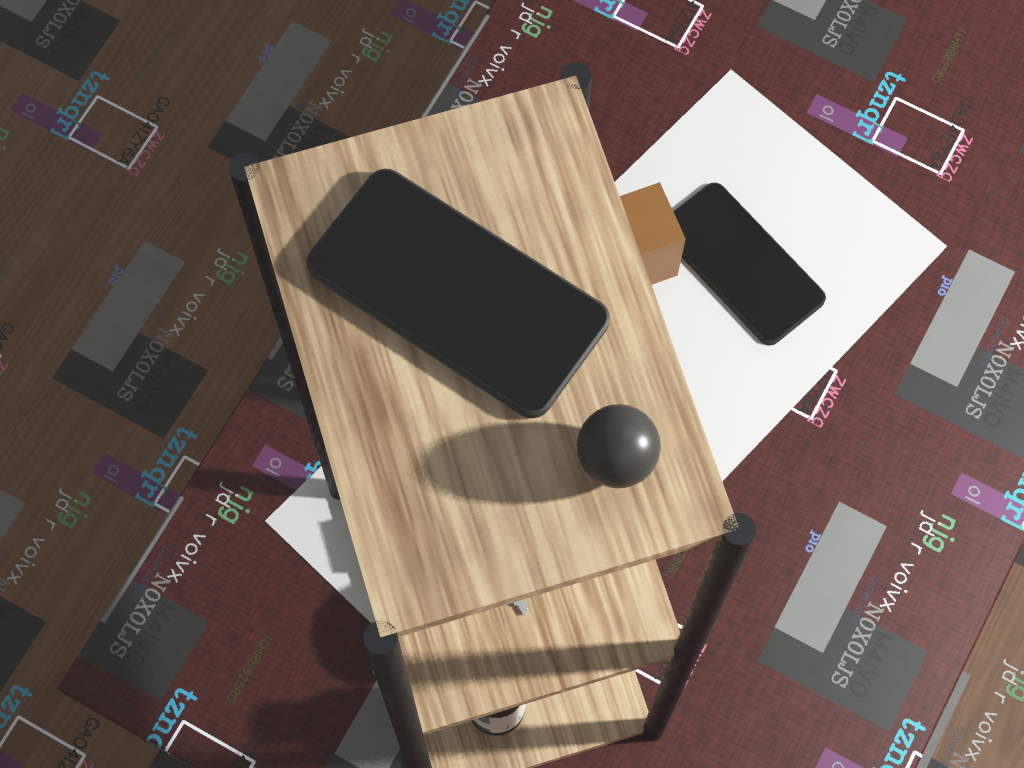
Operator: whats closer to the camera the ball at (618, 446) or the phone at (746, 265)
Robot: the ball
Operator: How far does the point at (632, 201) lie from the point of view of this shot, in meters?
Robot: ~1.65 meters
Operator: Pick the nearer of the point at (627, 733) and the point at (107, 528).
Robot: the point at (627, 733)
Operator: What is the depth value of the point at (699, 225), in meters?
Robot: ~1.72 meters
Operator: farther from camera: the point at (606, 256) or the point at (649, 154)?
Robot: the point at (649, 154)
